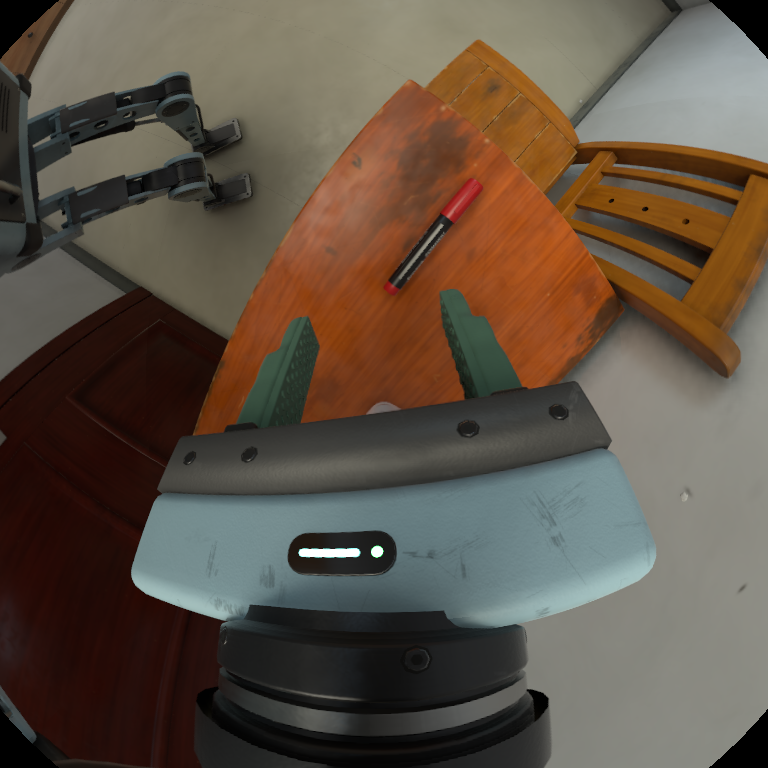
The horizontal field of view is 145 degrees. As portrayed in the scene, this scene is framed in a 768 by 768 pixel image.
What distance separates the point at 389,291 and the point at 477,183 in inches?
5.32

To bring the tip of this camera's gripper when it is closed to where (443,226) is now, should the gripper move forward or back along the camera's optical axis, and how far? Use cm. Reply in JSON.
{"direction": "forward", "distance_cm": 9.8}

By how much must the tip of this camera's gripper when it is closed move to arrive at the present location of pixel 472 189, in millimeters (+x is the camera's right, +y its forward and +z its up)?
(83, 76, 141)

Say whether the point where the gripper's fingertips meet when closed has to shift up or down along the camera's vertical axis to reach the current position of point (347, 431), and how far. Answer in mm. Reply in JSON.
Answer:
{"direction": "down", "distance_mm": 43}

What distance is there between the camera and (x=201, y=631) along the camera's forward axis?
38.3cm

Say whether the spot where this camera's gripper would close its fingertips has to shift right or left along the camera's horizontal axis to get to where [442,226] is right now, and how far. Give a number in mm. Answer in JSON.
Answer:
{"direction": "right", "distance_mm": 57}

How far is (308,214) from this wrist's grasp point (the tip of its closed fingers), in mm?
177

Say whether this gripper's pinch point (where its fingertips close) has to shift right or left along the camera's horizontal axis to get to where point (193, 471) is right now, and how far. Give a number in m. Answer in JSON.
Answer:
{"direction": "left", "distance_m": 0.045}

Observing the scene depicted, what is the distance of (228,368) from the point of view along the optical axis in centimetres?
33.5

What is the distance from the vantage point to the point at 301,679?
24 mm

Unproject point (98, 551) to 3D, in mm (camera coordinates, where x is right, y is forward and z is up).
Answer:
(-578, 348, -339)

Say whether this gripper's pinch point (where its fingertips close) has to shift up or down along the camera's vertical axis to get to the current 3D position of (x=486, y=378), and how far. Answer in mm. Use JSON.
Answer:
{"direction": "down", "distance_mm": 31}

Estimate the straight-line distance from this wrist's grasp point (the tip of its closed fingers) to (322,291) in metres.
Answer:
0.168

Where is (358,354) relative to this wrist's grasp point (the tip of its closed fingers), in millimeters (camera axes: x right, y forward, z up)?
(-24, 185, 0)

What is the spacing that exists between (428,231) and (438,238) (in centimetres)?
1.1

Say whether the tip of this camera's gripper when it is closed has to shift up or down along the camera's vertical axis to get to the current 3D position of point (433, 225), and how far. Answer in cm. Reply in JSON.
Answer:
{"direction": "up", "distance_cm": 11.3}

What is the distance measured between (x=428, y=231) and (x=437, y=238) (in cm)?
1.1

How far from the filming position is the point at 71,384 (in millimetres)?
515

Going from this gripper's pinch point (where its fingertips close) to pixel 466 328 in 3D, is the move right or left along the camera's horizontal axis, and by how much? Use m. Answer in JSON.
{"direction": "right", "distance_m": 0.035}

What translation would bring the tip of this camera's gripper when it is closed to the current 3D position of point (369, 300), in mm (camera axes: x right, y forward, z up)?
(-11, 152, 53)
